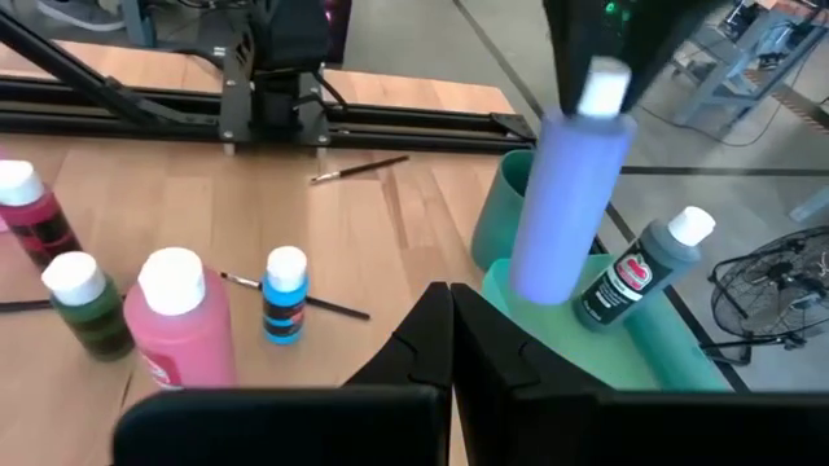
Which way, right or left, would the teal cup travel in the picture if someone kicked it straight away from the dark bottle near [661, 254]?
=> left
Using only one horizontal arrow key, which one, right or left, walks a crosshair from the teal cup onto the dark bottle near [661, 254]?
=> right
